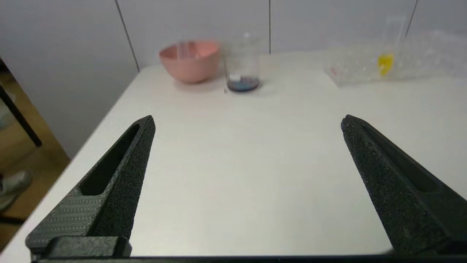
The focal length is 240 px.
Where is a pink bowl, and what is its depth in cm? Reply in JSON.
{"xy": [190, 70], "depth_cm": 51.6}
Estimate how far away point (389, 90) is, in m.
0.469
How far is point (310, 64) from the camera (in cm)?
60.4
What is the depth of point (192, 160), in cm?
36.6
